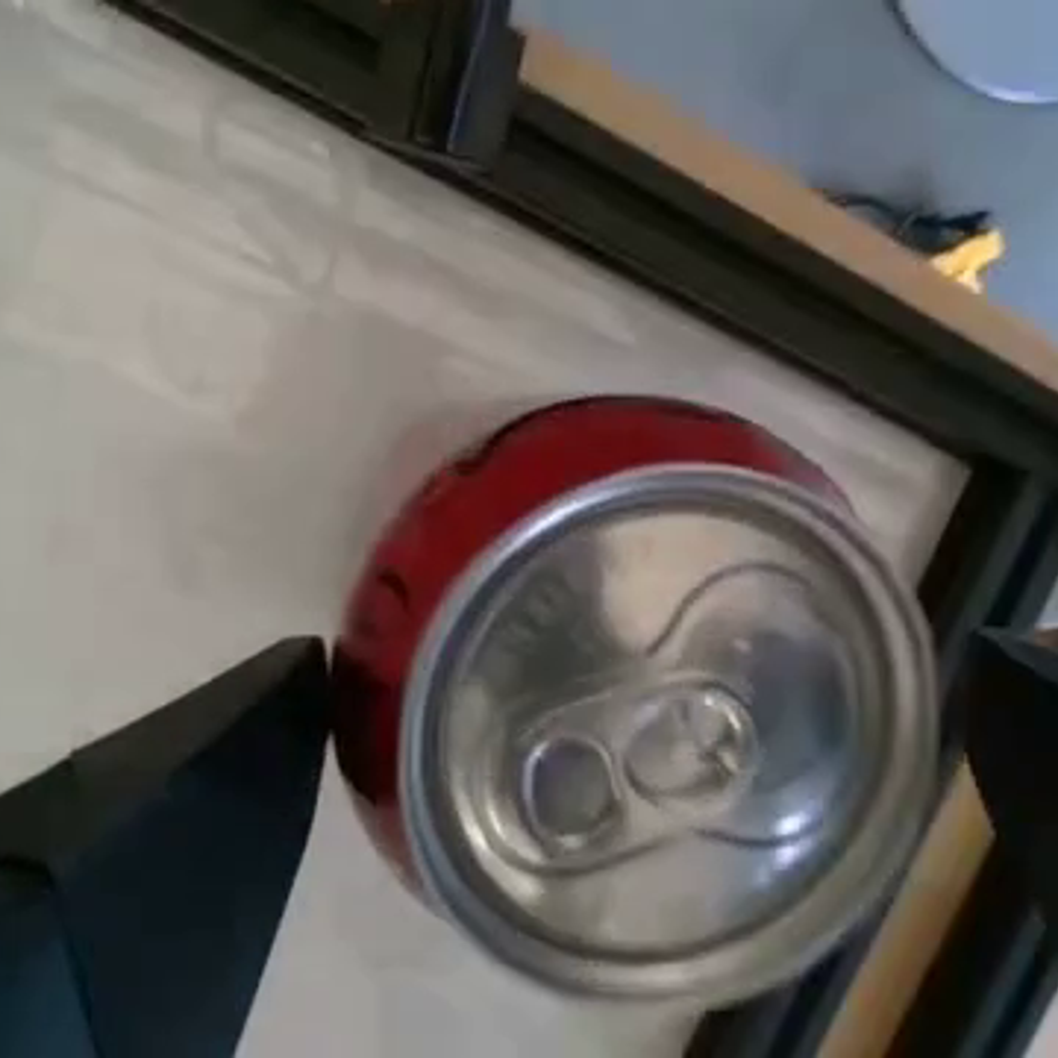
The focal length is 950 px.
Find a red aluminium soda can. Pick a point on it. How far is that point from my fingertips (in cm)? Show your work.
Where the fingertips would meet: at (654, 690), depth: about 10.9 cm
Red aluminium soda can: at (633, 671), depth: about 9.2 cm
Forward = object depth - fingertip depth = 9.2 - 10.9 = -1.7 cm
Right of the fingertips: about -0.4 cm
Down from the fingertips: about -0.5 cm
Straight-line distance = sqrt(forward^2 + right^2 + down^2) = sqrt((-1.7)^2 + (-0.4)^2 + (-0.5)^2) = 1.8 cm
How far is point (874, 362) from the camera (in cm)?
22.2
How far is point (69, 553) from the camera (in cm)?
20.0
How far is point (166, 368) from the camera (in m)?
0.200
